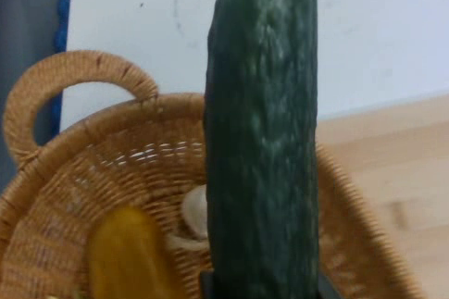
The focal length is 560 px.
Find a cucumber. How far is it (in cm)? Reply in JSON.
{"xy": [263, 184], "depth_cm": 14.4}
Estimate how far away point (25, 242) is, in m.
0.400
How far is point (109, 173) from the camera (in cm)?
41.3
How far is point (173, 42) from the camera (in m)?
0.472
